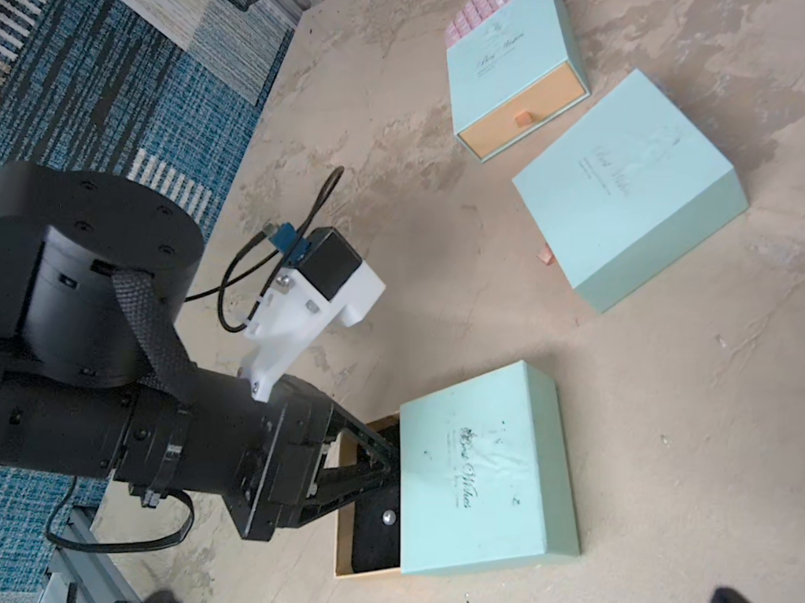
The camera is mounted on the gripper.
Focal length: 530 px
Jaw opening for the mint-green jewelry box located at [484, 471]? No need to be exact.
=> 10cm
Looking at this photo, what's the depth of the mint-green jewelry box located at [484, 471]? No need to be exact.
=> 29cm
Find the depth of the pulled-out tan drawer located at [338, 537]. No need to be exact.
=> 34cm
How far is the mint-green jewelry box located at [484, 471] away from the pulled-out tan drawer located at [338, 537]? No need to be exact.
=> 12cm
